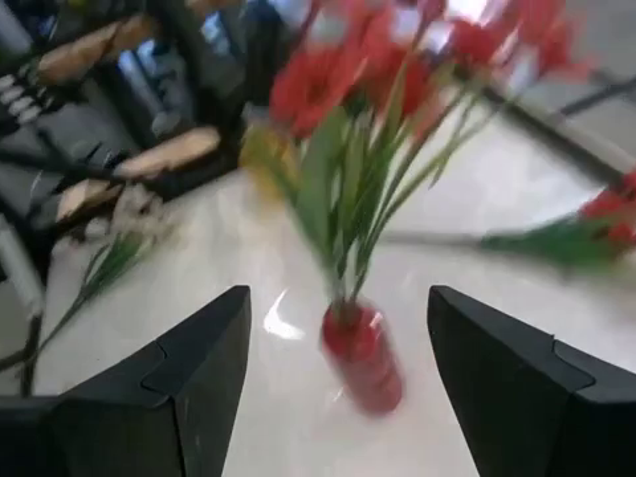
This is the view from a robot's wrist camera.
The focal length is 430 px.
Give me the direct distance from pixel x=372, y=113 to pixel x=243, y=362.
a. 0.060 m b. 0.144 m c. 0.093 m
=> b
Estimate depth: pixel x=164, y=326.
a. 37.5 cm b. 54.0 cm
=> b
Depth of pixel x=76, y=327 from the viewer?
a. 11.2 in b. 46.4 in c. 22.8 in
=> c
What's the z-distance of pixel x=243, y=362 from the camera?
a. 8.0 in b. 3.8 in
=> b
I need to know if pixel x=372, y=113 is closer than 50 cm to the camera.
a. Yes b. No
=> a
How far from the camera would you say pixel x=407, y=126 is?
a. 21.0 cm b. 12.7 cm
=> a
